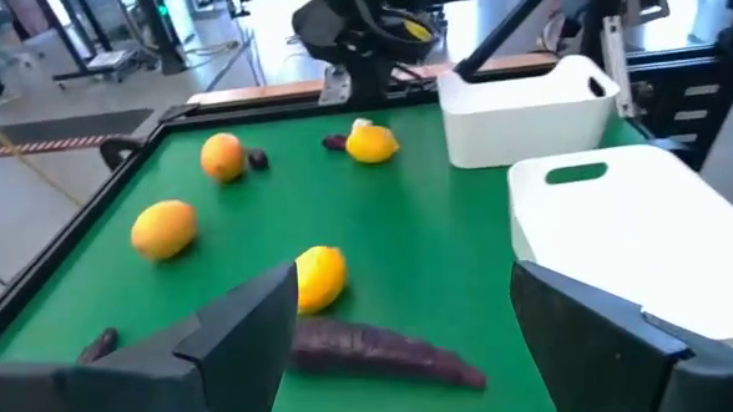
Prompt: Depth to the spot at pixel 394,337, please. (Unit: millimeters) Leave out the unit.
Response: 303

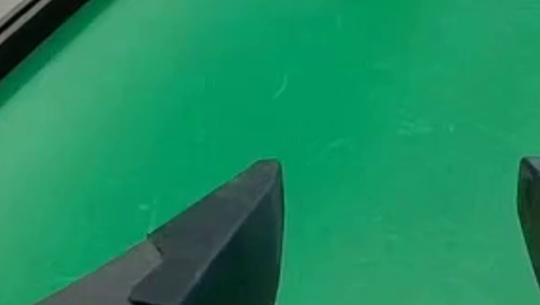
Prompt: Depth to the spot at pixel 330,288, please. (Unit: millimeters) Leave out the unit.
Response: 251

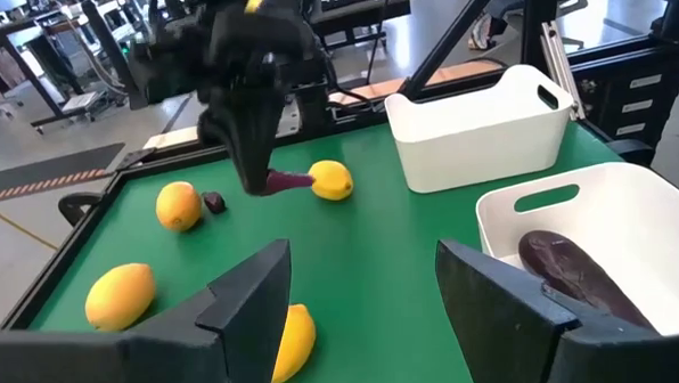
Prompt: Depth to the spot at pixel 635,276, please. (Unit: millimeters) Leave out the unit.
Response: 308

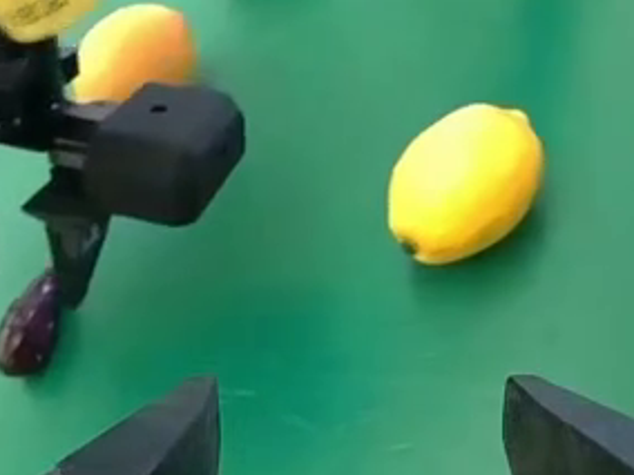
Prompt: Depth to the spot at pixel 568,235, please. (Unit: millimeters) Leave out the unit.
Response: 286

